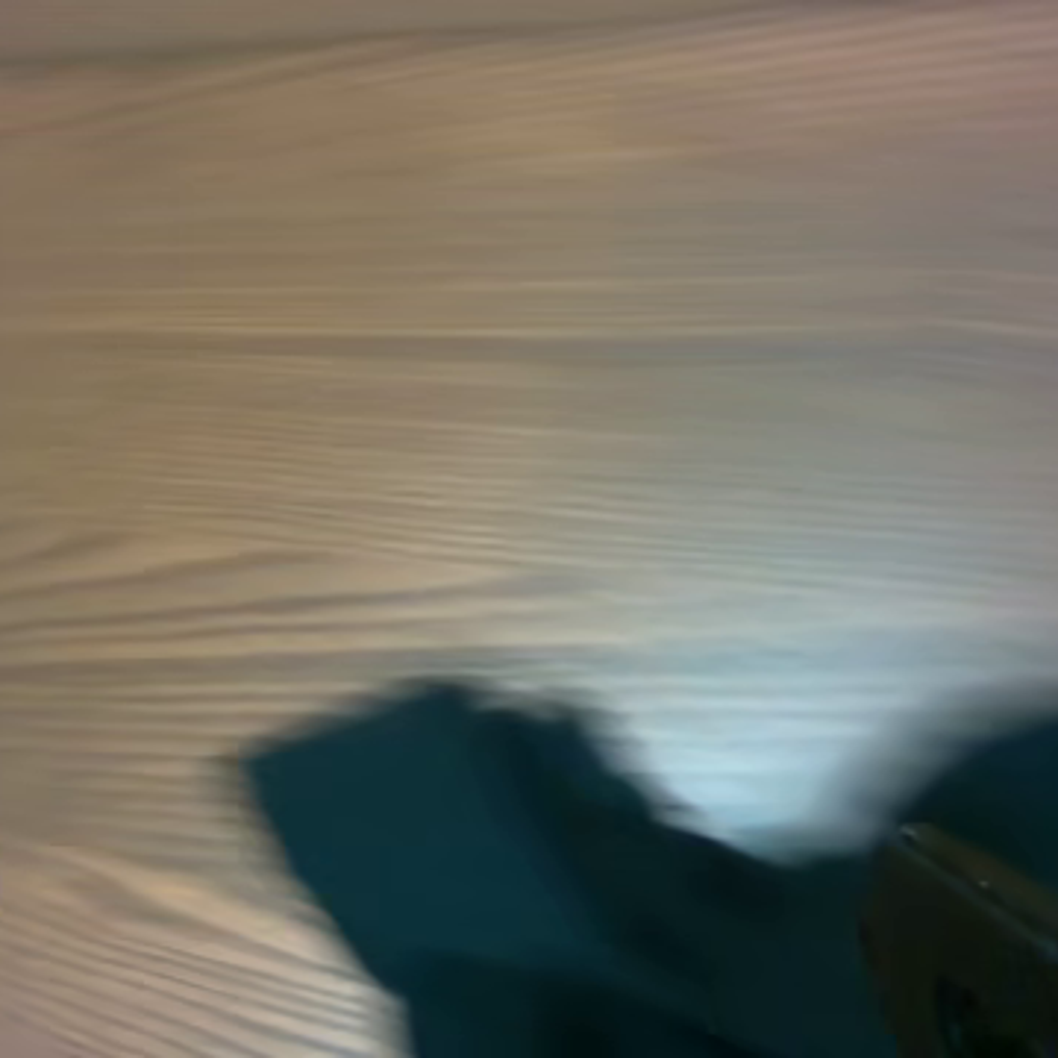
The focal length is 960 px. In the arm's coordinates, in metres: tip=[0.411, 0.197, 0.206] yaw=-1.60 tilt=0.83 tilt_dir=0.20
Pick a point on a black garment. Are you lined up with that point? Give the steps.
Black garment: at (574, 930)
Spot straight below the gripper: (586, 895)
Error right in the picture ≈ -0.005 m
Error up in the picture ≈ -0.010 m
Picture right, in the arm's axes = (cos(yaw), sin(yaw)) = (cos(-1.60), sin(-1.60)) = (-0.029, -1.000)
Picture up, in the arm's axes = (-sin(yaw), cos(yaw)) = (1.000, -0.029)
Move = error right · picture right + error up · picture up = -0.005 · (-0.029, -1.000) + (-0.010) · (1.000, -0.029) = (-0.010, 0.005) m
Goal = tip + move = (0.411, 0.197) + (-0.010, 0.005) = (0.401, 0.202) m
Distance to move = √((-0.010)² + 0.005²) = 0.011 m
Lined up (within 0.02 m)? 0.011 < 0.02, so yes
